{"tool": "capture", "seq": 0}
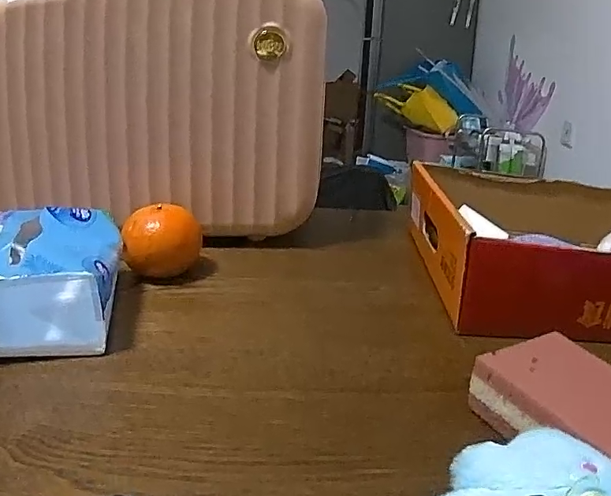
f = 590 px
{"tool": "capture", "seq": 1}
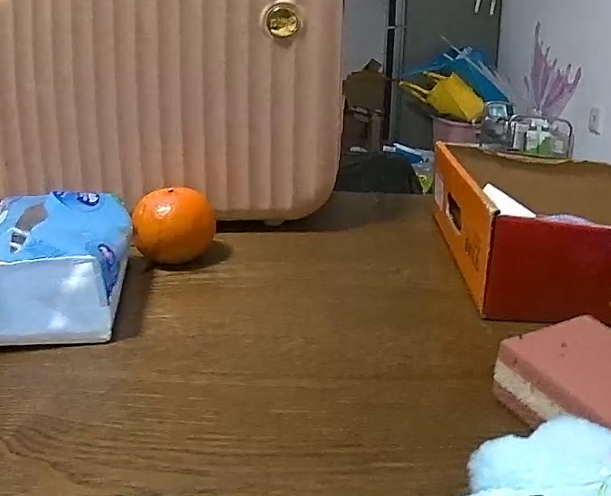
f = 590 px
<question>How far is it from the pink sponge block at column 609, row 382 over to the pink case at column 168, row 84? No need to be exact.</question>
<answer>15 inches</answer>
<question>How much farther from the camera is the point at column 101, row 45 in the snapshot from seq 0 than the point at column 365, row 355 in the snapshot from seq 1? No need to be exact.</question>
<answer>5 inches</answer>
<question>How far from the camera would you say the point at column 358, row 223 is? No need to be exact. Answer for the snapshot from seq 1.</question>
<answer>21 inches</answer>
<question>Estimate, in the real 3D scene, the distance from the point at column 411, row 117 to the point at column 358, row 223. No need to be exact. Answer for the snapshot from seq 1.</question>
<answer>101 inches</answer>
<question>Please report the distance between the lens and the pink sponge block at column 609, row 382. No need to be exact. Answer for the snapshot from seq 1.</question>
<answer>9 inches</answer>
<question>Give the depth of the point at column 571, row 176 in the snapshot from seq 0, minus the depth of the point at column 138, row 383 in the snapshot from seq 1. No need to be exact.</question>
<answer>61 inches</answer>
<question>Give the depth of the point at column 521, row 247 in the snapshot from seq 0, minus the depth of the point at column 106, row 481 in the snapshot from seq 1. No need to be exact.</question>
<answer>5 inches</answer>
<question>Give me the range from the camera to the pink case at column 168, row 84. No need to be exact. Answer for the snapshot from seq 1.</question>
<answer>18 inches</answer>
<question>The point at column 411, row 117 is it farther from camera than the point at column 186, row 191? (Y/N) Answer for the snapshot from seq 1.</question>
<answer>Y</answer>
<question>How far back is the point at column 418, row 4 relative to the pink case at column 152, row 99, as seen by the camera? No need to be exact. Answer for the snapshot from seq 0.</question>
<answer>94 inches</answer>
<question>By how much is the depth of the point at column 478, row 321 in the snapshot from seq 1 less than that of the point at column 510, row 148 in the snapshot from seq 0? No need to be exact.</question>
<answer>62 inches</answer>
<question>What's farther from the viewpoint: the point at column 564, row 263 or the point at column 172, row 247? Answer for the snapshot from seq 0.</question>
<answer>the point at column 172, row 247</answer>
